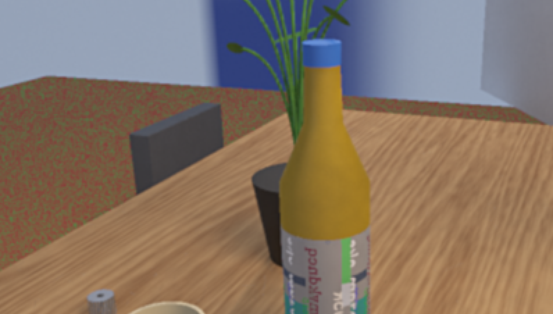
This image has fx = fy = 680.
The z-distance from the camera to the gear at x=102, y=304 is 73 centimetres.
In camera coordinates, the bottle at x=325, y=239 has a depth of 54 centimetres.
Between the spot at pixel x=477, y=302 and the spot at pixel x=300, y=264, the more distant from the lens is the spot at pixel x=477, y=302.
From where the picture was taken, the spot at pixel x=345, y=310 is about 56 centimetres away.
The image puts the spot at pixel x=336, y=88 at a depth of 53 centimetres.
